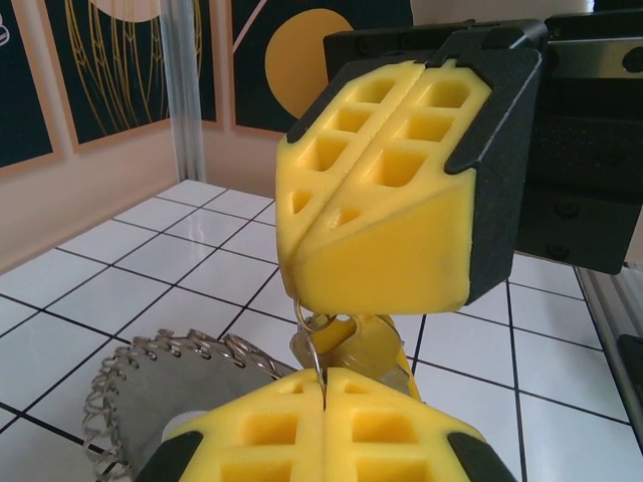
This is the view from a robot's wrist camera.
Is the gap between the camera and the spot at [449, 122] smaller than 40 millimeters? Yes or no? no
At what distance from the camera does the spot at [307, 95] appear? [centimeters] I'd estimate 69.4 centimeters.
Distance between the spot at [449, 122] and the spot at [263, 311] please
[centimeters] Somewhere around 40.5 centimeters.
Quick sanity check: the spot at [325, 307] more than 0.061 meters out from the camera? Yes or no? yes
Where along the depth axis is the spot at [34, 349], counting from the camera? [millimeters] Close to 389 millimeters.
